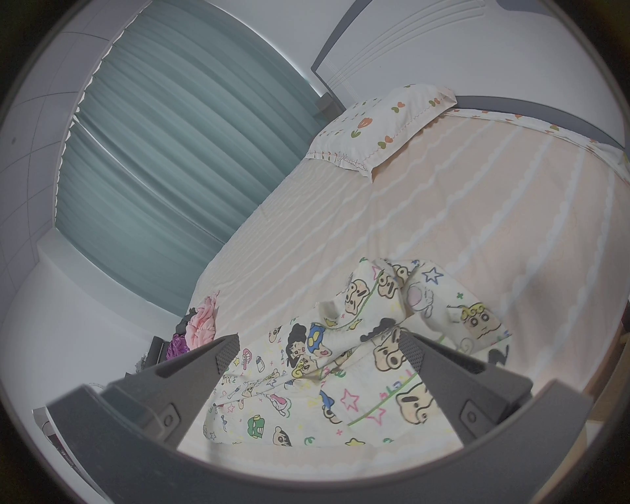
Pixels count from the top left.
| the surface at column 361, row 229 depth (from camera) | 0.33 m. |
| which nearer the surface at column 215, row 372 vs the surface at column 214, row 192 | The surface at column 215, row 372. |
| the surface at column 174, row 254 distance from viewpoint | 1.57 m. |
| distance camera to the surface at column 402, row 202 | 0.29 m. |
